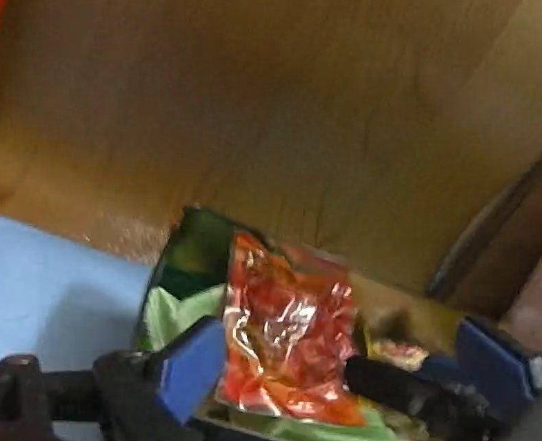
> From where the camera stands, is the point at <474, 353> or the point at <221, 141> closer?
the point at <474, 353>
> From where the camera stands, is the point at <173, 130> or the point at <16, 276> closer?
the point at <16, 276>
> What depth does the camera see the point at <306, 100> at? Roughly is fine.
29 cm
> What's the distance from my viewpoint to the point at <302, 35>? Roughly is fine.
27 cm
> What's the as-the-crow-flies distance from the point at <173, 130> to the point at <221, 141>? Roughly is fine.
3 cm
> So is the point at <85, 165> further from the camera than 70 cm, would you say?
no
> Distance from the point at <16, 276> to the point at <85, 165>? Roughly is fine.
9 cm
